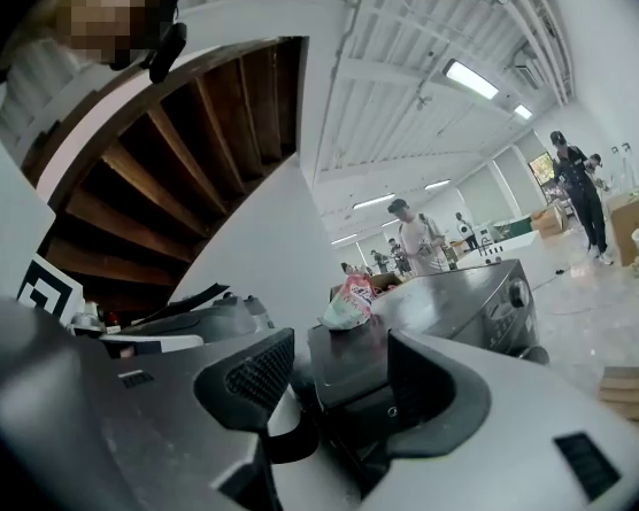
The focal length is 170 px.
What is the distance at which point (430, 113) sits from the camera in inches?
71.91

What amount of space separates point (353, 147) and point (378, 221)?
283.1 centimetres

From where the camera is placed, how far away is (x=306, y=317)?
175.2 centimetres

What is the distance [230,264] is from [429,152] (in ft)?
13.951

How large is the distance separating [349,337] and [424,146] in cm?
385.8

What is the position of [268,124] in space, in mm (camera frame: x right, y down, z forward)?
(-483, -1159, 1303)

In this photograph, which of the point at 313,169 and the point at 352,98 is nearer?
the point at 352,98

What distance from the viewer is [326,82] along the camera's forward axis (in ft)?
3.334

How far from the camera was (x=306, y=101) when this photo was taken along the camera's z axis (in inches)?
45.64

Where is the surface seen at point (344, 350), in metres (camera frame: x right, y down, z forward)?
(0.061, 0.253, 0.429)

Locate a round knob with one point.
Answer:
[525,291]

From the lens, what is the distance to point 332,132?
6.234 feet

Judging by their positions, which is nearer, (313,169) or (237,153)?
(237,153)

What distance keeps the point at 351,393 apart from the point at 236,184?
1787 millimetres

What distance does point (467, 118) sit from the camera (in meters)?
1.997

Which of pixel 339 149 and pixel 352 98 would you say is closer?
pixel 352 98

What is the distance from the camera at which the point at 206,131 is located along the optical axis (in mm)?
885

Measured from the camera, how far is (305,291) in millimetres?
1788
